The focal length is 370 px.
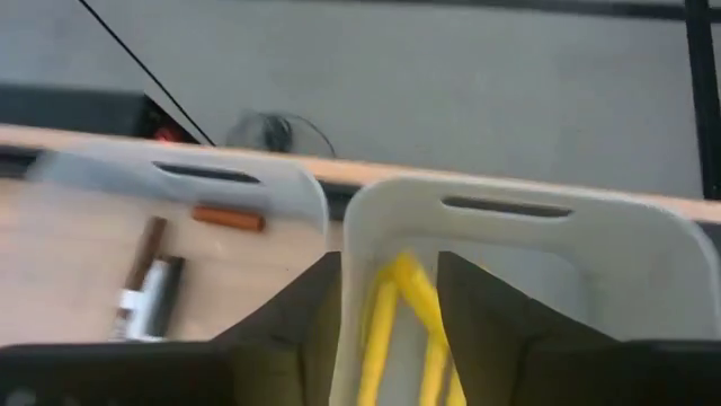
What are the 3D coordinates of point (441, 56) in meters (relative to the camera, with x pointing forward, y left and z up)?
(1.258, -0.289, 0.512)

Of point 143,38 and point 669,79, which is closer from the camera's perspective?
point 669,79

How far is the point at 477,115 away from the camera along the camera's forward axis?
1177 mm

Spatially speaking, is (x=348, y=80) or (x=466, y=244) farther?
(x=348, y=80)

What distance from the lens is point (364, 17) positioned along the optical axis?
134.0 centimetres

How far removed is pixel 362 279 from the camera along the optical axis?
0.645 feet

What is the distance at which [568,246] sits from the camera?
0.181 meters

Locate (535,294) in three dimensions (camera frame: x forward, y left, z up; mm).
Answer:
(203, -100, -50)

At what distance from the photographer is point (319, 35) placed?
4.371ft

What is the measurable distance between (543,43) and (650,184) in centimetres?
56.7

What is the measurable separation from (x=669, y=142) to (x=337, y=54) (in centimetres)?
109.0

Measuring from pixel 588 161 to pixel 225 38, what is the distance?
4.328 ft

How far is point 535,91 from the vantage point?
118.0 centimetres

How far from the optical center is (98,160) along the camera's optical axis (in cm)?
17.3

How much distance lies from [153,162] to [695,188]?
1374mm

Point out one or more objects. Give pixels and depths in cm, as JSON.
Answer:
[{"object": "thin yellow markers", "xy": [383, 310], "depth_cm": 19.8}]

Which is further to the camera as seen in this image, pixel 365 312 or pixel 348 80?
pixel 348 80

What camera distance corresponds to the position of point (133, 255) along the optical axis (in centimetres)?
23.9
